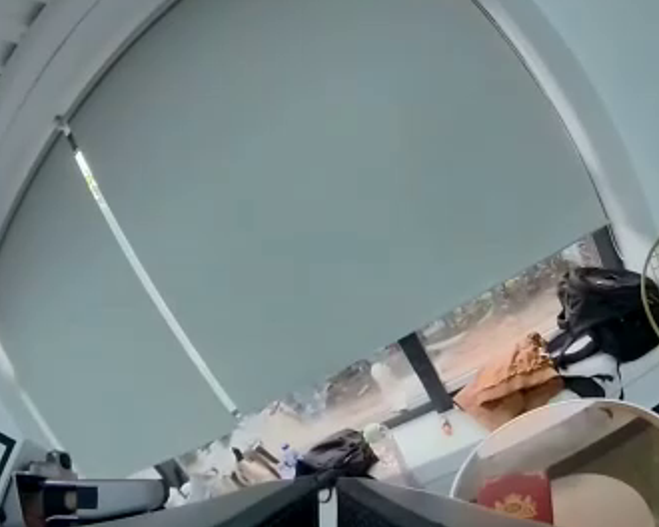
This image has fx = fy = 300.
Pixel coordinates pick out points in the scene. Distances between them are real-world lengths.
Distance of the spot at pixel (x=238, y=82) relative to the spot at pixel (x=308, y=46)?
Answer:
0.293 m
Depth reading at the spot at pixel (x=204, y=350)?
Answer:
1.219 m
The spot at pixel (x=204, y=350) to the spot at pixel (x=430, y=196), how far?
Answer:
1.087 m
